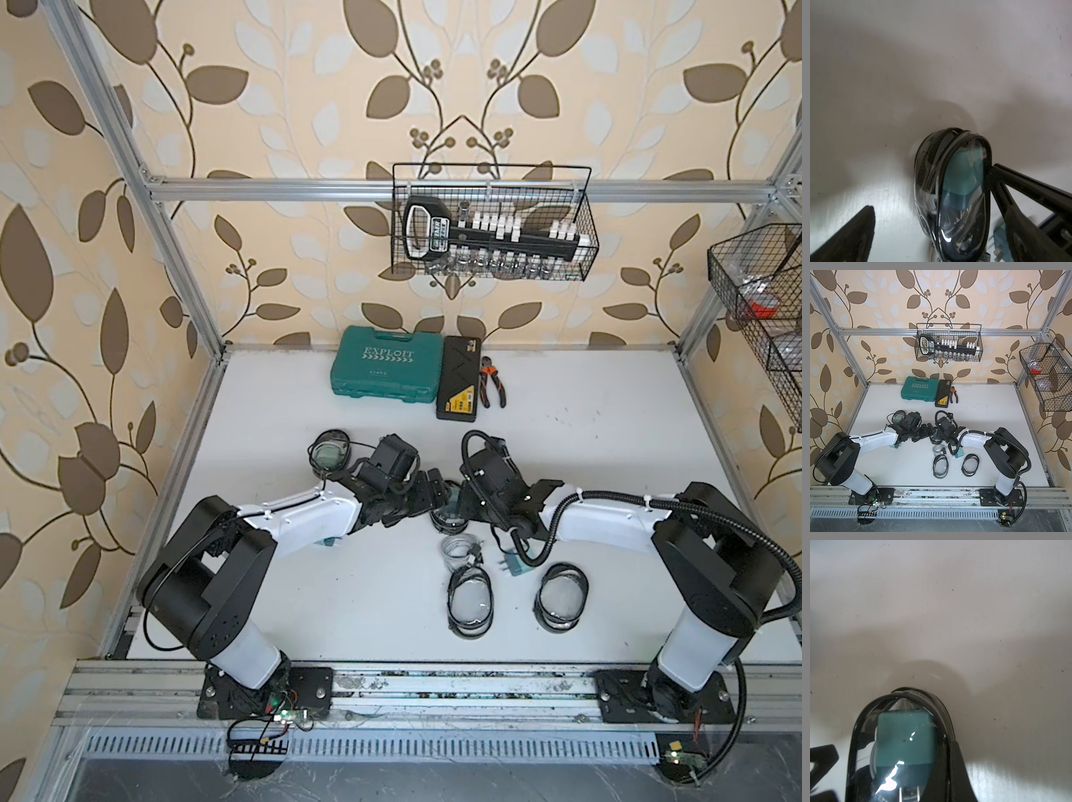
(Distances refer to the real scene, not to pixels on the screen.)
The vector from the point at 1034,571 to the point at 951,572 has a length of 7.0 cm.
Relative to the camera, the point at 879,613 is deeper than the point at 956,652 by 3.6 cm.
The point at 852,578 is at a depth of 18.8 cm.
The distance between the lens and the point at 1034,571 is 11.4 cm.
